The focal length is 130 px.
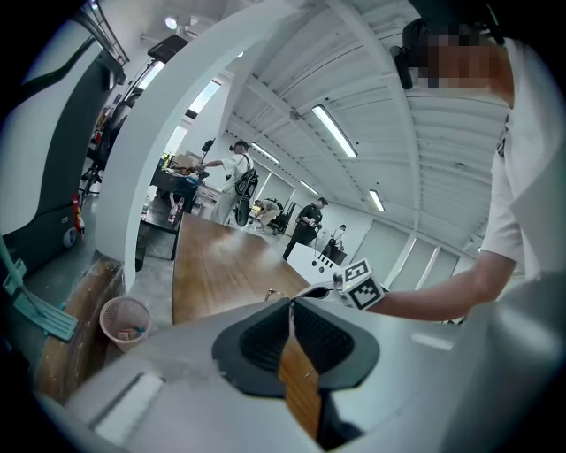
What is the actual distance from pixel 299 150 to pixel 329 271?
3.435 meters

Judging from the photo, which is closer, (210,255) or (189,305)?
(189,305)

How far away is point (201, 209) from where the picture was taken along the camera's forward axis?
2.451 metres

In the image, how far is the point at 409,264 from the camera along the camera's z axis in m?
3.301

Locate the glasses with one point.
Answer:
(272, 293)

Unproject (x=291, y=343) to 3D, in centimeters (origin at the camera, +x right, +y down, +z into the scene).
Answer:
(1.1, 28.5, 27.3)

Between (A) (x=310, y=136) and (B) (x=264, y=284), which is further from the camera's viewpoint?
(A) (x=310, y=136)

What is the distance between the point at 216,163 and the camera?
155.1 cm

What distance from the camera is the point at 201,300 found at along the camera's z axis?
0.852 ft

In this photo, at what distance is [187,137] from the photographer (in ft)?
11.928

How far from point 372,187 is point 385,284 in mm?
3128

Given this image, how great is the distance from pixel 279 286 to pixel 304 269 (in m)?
2.089

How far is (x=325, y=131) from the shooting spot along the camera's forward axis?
2331mm

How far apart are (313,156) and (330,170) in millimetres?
699

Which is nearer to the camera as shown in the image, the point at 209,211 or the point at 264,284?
the point at 264,284

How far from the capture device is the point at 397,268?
3.505 m

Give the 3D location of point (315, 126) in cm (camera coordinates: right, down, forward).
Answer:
(58.2, -212.7, 233.8)

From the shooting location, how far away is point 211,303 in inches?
10.62
